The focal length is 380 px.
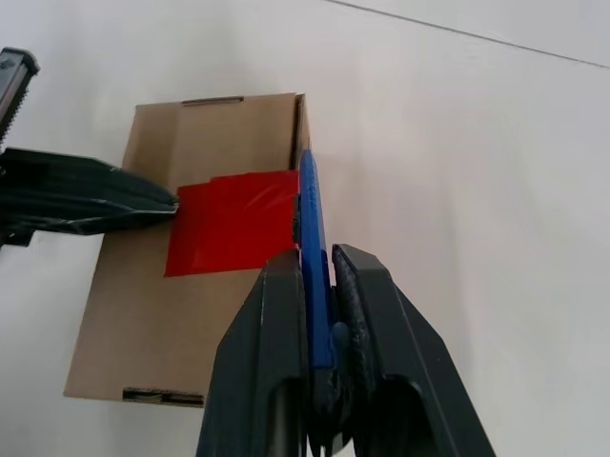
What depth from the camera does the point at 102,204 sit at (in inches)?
5.92

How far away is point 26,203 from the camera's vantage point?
5.83 inches

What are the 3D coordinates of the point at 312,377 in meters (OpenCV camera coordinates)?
(0.002, 0.026, 0.063)

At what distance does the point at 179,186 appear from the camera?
6.87 inches

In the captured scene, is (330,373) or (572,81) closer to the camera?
(330,373)

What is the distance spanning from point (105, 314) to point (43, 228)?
46 millimetres

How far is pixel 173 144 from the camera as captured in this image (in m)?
0.19

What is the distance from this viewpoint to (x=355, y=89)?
24.9 cm

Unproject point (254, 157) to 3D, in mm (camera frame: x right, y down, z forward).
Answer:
(-21, -31, 173)

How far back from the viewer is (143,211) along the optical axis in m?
0.15

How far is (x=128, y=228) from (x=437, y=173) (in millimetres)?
166

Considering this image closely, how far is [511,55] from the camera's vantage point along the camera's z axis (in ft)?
0.79

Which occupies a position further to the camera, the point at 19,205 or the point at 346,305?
the point at 19,205

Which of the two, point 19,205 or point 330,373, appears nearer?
point 330,373

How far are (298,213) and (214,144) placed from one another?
8.8 cm

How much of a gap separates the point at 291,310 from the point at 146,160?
15.0 centimetres

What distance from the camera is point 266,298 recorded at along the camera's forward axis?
69 millimetres

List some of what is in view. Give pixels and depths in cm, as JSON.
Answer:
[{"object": "cutter", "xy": [313, 250], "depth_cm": 9.0}]
